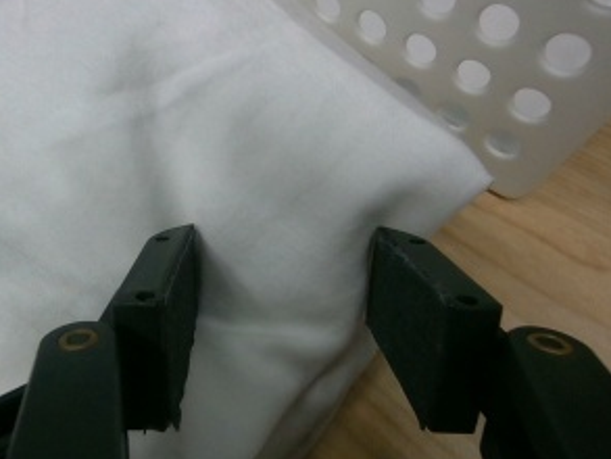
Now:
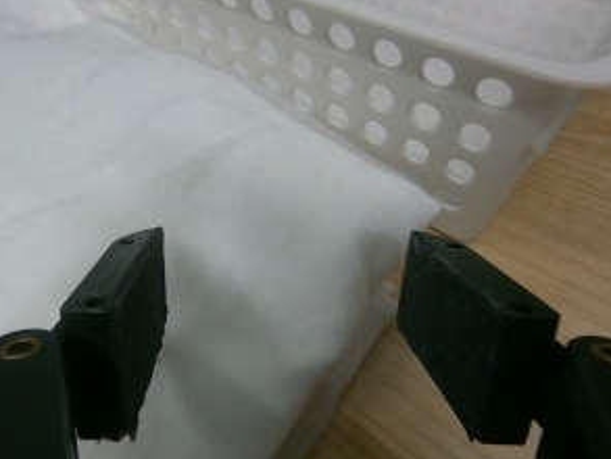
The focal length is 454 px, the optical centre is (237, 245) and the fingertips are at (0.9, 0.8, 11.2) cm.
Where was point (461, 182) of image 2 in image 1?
[529, 121]
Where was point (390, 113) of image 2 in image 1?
[446, 22]
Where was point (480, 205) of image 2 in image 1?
[549, 151]
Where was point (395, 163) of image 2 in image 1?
[438, 97]
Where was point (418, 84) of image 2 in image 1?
out of view
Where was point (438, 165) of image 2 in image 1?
[500, 98]
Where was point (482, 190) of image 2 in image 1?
[556, 132]
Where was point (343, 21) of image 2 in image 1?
out of view
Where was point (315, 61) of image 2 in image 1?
out of view
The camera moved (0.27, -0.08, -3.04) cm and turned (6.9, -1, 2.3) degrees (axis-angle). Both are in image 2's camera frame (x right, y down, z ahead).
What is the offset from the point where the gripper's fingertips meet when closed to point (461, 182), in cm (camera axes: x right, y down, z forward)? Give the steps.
Match in image 1: (529, 121)
Lens distortion: small
Corrected for the turn = (529, 121) rotated by (-6.9, 1, -2.3) degrees = (528, 166)
Shift in x = 528 - 461 = 67 px
Pixels from centre = 528 - 237 = 291 px
Depth = (focal length · move right - pixels from centre · move ahead) / shift = (454 · 0.27 - 291 · (-3.04)) / 67 = (122.58 - (-884.64)) / 67 = 1007.22 / 67 = 15.0 cm
Right of the camera = (x - centre x) · depth / focal length = (461 - 237) · 15.0 / 454 = 7.4 cm
Down from the camera = (y - centre y) · depth / focal length = (182 - 245) · 15.0 / 454 = -2.1 cm
From the fingertips = (right, down, depth) - fingertips = (7.4, -2.1, 15.0) - (0.9, 0.8, 11.2) = (6.5, -2.9, 3.8) cm
Is that point where the fingertips would close? no
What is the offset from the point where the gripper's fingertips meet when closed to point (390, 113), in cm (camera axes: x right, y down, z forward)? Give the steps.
Match in image 1: (446, 22)
Lens distortion: small
Corrected for the turn = (446, 22) rotated by (-6.9, 1, -2.3) degrees = (437, 77)
Shift in x = 437 - 390 = 47 px
Pixels from centre = 437 - 237 = 200 px
Depth = (focal length · move right - pixels from centre · move ahead) / shift = (454 · 0.27 - 200 · (-3.04)) / 47 = (122.58 - (-608)) / 47 = 730.58 / 47 = 15.5 cm
Right of the camera = (x - centre x) · depth / focal length = (390 - 237) · 15.5 / 454 = 5.2 cm
Down from the camera = (y - centre y) · depth / focal length = (113 - 245) · 15.5 / 454 = -4.5 cm
From the fingertips = (right, down, depth) - fingertips = (5.2, -4.5, 15.5) - (0.9, 0.8, 11.2) = (4.3, -5.3, 4.3) cm
Is that point where the fingertips would close? no
